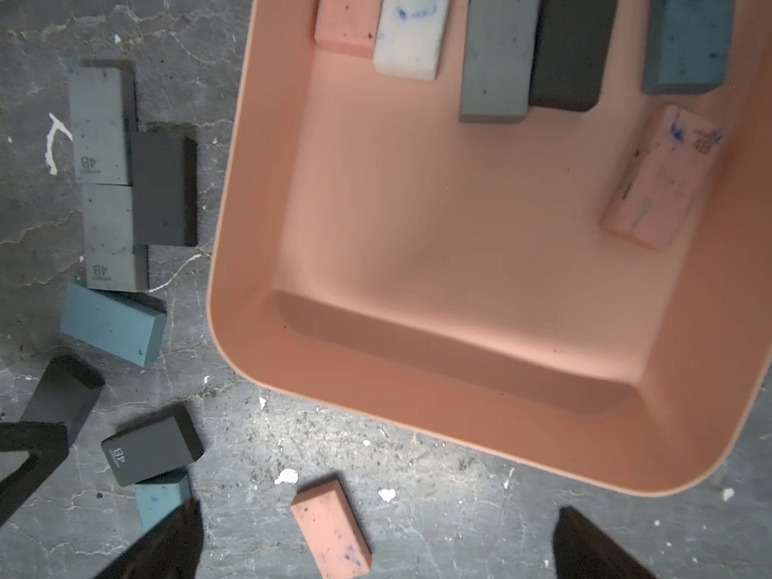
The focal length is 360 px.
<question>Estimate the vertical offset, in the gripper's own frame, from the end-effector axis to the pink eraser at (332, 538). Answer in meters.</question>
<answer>Down 0.083m.</answer>
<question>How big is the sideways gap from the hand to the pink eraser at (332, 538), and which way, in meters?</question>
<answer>Left 0.026m.</answer>
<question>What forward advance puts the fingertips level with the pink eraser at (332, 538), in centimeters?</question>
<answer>Approximately 5.1cm.</answer>
